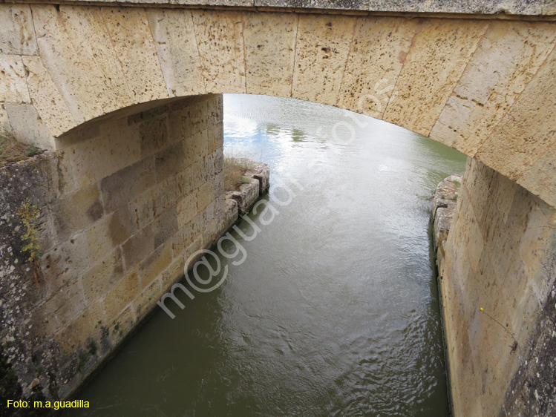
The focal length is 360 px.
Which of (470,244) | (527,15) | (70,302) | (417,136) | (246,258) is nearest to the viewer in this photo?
(527,15)

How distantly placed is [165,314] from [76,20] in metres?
2.87

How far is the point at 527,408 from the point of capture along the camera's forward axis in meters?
1.62

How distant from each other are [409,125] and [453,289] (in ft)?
7.61

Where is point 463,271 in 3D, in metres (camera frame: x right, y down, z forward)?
(1.72, 0.58, 3.36)

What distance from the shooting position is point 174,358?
341cm

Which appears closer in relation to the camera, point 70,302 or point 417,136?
point 70,302

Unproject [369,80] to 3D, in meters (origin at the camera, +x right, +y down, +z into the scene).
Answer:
(0.49, -0.69, 1.96)

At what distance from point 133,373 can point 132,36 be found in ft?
9.03

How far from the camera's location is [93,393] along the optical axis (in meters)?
3.02

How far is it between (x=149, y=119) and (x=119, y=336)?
2057 mm

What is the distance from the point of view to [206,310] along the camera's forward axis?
399cm

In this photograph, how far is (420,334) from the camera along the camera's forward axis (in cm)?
379

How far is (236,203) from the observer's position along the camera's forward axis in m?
5.67

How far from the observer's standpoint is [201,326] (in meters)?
3.78

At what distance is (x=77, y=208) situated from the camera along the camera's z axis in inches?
107

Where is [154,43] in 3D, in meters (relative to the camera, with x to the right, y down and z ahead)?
(-0.74, -1.00, 2.19)

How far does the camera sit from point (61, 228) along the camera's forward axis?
2.62 metres

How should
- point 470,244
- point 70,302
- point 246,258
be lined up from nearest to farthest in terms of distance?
point 70,302 < point 470,244 < point 246,258

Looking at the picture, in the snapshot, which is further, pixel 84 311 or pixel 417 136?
pixel 417 136

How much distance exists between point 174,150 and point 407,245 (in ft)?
11.7

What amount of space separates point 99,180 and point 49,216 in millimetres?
494

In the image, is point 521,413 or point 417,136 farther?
point 417,136
